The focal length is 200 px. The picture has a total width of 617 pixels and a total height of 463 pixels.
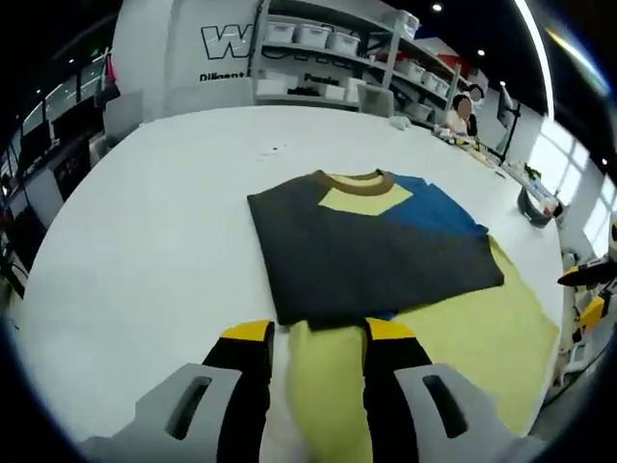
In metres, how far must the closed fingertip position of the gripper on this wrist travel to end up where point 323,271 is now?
0.045

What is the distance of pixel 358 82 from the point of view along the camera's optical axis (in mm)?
1858

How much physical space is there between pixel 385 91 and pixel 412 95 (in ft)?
6.965

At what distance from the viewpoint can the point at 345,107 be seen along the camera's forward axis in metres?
2.365

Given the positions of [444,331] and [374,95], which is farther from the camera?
[374,95]

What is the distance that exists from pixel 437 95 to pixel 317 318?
352.5 cm

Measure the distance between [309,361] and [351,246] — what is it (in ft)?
0.366

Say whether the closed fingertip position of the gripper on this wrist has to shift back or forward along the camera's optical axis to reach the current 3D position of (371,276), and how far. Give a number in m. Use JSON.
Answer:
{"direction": "forward", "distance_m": 0.042}

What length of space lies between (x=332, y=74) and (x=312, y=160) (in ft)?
8.776

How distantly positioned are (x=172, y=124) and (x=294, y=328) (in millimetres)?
733

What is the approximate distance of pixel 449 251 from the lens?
20.5 cm

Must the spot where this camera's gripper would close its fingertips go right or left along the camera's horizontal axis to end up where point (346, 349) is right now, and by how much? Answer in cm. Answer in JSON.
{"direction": "right", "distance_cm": 2.5}

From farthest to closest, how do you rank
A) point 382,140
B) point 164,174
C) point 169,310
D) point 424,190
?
point 382,140, point 424,190, point 164,174, point 169,310

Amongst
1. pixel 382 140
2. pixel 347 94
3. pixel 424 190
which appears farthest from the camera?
pixel 347 94

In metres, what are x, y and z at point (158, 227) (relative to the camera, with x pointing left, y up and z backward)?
(0.168, 0.004, -0.176)

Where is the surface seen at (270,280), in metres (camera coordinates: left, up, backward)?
(0.032, -0.037, -0.151)

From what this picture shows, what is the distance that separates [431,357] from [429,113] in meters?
3.660

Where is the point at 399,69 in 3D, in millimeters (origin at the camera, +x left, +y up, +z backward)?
(-1226, 2281, -2025)

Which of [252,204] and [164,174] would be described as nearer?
[252,204]

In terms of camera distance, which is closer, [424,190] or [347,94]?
[424,190]

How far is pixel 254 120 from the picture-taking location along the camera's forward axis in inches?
21.24

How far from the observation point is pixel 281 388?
0.095 m

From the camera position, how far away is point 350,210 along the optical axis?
9.21 inches

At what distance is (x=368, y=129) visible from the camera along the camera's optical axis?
63.7 centimetres

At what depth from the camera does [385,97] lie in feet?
4.386

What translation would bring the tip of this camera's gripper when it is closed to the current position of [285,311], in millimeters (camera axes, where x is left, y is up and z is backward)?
(16, -5, -9)

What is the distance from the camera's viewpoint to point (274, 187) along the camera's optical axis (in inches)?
9.95
